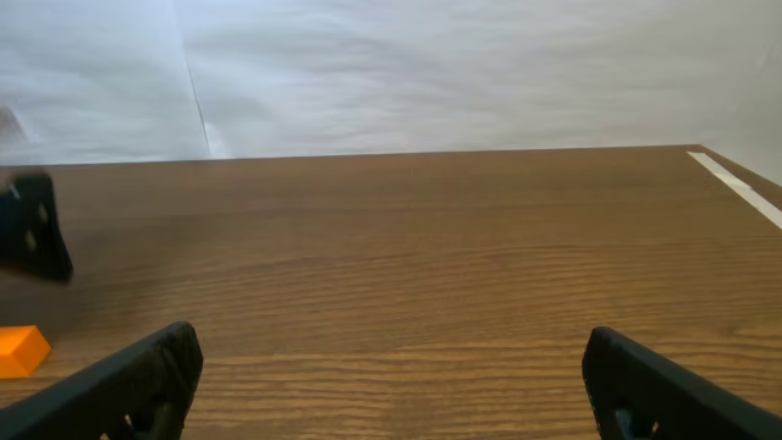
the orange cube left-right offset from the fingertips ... 10.8 inches to the left.
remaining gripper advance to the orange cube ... 4.1 inches.
